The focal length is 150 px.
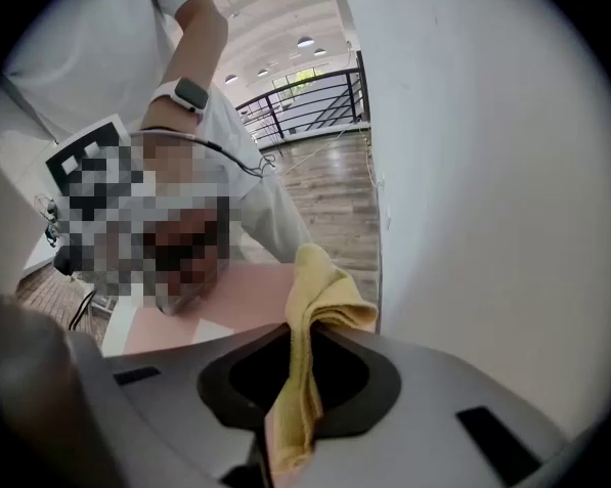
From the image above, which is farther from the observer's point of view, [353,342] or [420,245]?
[420,245]

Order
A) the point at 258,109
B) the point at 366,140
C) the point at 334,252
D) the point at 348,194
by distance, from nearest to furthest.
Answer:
1. the point at 334,252
2. the point at 348,194
3. the point at 366,140
4. the point at 258,109

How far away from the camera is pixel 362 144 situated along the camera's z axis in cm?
199.1

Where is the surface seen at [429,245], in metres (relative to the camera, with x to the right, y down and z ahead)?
(0.228, 0.001, 0.243)

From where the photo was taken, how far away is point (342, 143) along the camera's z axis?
2184 mm

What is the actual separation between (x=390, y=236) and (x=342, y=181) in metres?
1.145

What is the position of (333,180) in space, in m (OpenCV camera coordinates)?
(0.314, -0.719, 1.679)

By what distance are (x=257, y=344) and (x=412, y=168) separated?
0.463 m

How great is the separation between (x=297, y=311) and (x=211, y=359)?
2.42 inches

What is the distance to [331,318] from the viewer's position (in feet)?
0.344

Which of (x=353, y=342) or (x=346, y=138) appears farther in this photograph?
(x=346, y=138)

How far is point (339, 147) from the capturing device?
6.975 ft

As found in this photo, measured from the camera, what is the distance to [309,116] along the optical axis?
279.8 centimetres

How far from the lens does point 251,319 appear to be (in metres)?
0.130

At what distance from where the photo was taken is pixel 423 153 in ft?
0.818

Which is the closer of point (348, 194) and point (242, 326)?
point (242, 326)

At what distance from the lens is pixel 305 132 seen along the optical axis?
9.132 feet

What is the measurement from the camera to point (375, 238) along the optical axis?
1.088 metres

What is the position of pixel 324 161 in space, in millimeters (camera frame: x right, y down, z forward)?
(274, -1153, 2010)

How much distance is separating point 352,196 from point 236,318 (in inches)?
58.41

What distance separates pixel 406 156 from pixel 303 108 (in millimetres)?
3520

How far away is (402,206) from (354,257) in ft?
2.095

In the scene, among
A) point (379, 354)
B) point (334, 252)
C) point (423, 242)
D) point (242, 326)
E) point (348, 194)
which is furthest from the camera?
point (348, 194)
